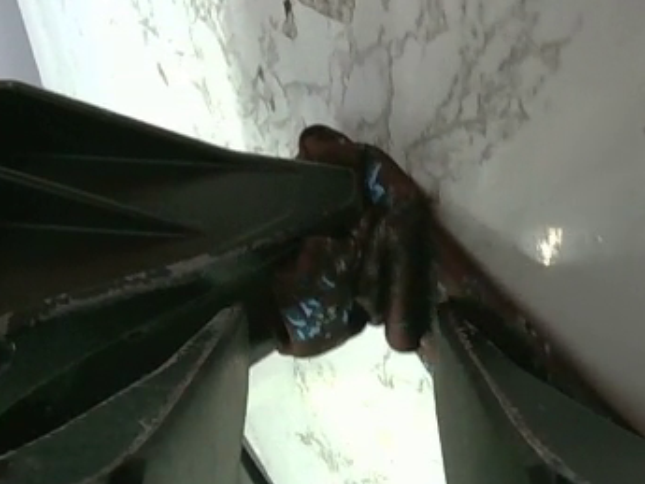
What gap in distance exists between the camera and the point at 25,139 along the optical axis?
0.156 meters

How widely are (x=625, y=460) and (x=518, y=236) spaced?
0.059 m

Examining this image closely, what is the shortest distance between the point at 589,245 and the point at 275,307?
0.225 feet

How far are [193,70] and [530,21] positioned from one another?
168 millimetres

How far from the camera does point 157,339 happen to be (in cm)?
15.2

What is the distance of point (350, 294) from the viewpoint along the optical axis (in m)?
0.151

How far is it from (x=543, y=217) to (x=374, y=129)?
0.050m

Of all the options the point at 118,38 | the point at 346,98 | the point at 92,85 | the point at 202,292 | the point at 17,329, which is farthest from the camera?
the point at 92,85

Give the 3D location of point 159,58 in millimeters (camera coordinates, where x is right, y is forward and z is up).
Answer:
(-63, 284, 71)

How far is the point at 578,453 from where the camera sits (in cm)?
7.6

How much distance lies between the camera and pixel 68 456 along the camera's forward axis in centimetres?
7.9

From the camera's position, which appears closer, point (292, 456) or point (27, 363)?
point (27, 363)

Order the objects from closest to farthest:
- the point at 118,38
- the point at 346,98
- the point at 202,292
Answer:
the point at 202,292
the point at 346,98
the point at 118,38

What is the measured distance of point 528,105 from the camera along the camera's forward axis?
0.113m

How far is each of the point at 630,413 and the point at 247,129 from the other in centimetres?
14.7

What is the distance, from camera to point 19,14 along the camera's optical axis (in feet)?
2.066

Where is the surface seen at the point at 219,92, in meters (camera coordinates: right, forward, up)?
(-0.033, 0.237, 0.049)

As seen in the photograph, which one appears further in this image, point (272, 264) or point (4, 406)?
point (272, 264)

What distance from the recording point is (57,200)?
141mm

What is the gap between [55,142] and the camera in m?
0.156

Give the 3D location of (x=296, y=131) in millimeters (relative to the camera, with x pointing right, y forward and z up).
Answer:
(-7, 195, 30)

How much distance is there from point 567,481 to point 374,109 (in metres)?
0.102

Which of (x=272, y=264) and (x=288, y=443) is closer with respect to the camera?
(x=272, y=264)
